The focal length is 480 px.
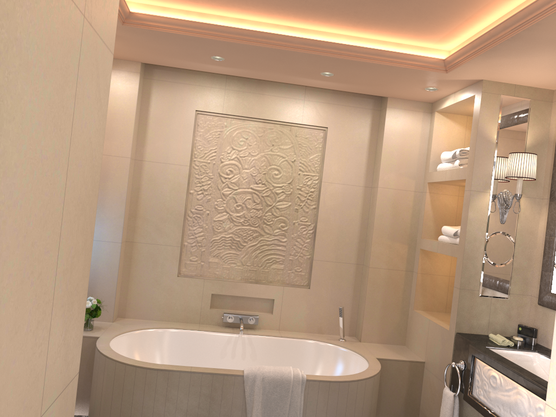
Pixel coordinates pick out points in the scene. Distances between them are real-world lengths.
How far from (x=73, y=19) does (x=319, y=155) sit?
330 centimetres

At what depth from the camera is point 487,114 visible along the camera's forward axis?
10.2 feet

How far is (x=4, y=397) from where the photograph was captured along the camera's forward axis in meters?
0.61

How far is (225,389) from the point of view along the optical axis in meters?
2.80

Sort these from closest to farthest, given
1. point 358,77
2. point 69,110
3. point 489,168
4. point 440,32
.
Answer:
point 69,110 → point 440,32 → point 489,168 → point 358,77

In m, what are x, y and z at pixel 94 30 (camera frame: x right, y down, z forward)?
(-0.31, -0.30, 0.82)

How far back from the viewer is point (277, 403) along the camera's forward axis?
110 inches

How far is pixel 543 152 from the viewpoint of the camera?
3162 mm

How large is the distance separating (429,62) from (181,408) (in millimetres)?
2575

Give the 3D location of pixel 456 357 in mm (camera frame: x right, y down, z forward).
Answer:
(1136, 943, 3058)

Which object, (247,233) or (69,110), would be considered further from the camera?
(247,233)

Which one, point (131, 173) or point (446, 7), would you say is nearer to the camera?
point (446, 7)

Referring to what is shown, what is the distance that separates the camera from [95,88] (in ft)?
2.81

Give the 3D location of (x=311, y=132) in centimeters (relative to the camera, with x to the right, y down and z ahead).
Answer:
(28, -62, 393)

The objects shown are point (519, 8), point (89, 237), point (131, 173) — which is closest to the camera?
point (89, 237)

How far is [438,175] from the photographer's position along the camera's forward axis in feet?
11.8

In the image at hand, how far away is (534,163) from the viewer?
293 cm

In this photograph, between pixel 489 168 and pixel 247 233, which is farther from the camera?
pixel 247 233

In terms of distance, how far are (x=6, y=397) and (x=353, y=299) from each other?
11.6 ft

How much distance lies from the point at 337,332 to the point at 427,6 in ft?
8.37

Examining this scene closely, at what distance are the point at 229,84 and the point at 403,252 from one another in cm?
192

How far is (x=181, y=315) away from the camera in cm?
381

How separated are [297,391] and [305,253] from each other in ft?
4.38
